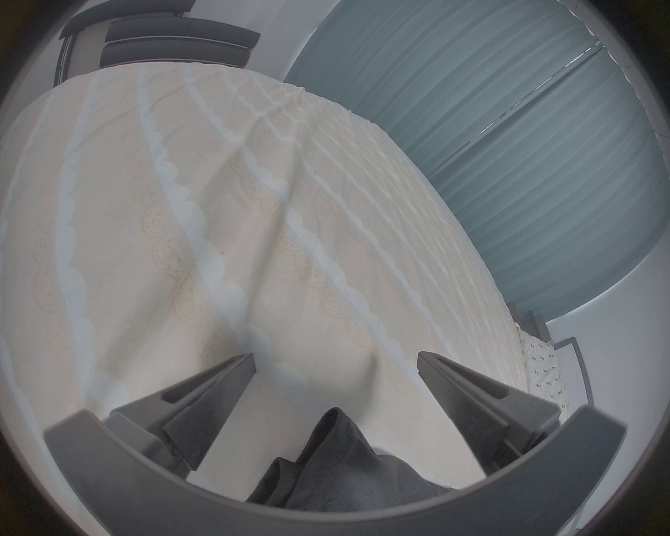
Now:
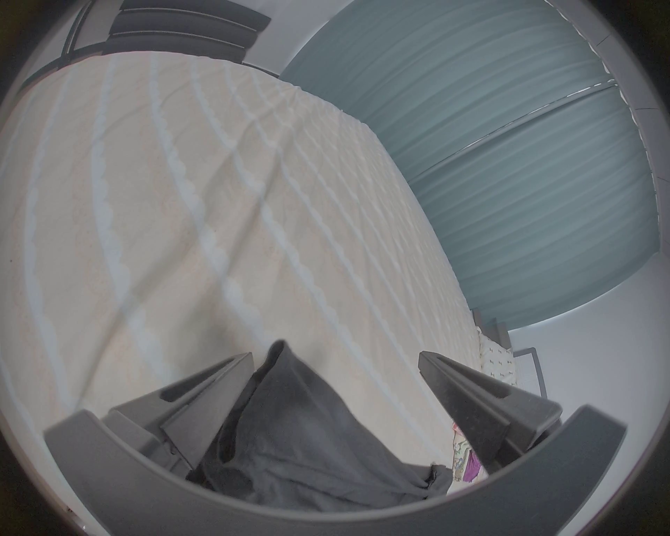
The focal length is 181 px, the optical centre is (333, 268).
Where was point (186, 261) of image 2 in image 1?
[179, 306]
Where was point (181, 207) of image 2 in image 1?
[169, 222]
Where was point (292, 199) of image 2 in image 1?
[324, 200]
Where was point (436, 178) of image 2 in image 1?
[454, 170]
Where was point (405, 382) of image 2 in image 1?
hidden
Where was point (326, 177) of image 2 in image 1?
[355, 174]
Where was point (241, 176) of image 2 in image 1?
[254, 175]
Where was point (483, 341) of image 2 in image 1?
[523, 338]
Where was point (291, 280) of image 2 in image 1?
[341, 312]
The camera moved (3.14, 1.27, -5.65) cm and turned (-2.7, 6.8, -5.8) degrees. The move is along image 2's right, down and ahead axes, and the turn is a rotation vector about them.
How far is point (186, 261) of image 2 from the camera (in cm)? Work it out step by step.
Same point in image 1: (179, 306)
Lens distortion: too large to triangulate
Depth: about 11.9 cm
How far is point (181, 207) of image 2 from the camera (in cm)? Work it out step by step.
Same point in image 1: (169, 222)
Lens distortion: too large to triangulate
Depth: about 12.4 cm
